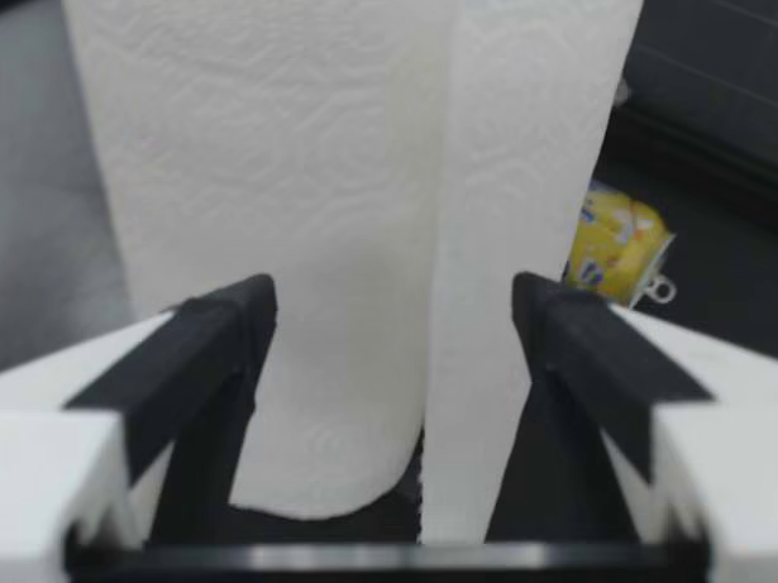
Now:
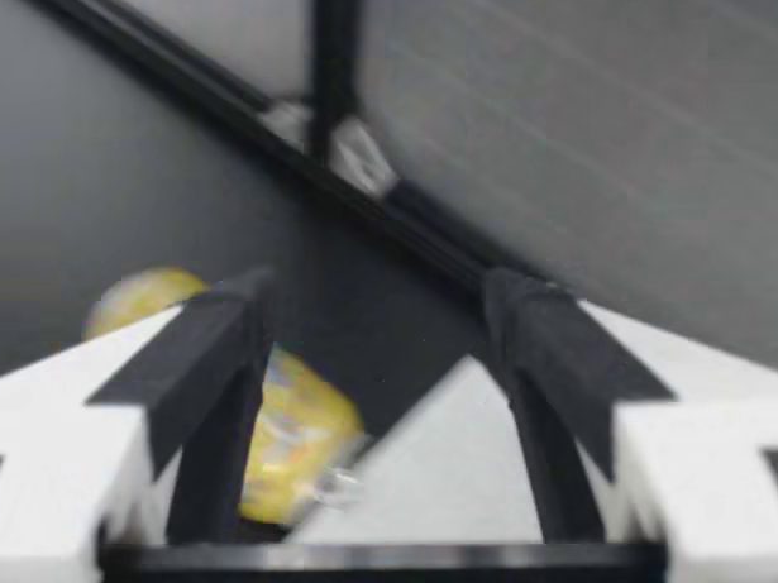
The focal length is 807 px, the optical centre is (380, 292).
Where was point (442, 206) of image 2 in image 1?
[666, 113]
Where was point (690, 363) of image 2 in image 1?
on the gripper
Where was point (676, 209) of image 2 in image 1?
out of view
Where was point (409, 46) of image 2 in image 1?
out of view
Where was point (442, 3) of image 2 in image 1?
out of view
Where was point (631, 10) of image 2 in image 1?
out of view
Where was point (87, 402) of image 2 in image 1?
on the gripper
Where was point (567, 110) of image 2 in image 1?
out of view
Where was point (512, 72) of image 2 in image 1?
out of view
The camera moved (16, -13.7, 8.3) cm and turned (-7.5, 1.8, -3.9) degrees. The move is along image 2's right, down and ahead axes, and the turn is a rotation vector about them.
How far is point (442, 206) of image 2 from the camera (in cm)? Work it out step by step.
In image 1: (666, 113)
Lens distortion: small
Without the rotation = (666, 113) rotated by (7.5, -1.8, 3.9) degrees = (663, 21)
Disparity in x = 663 - 442 = 221 px
Pixels from centre = 663 - 380 = 283 px
Depth = (focal length · move right - pixels from centre · move ahead) / disparity = (807 · 16 - 283 · 8.3) / 221 = (12912 - 2348.9) / 221 = 10563.1 / 221 = 47.8 cm
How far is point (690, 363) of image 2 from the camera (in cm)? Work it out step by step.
In image 1: it moves with the camera, so can't triangulate
Estimated depth ≈ 7.8 cm
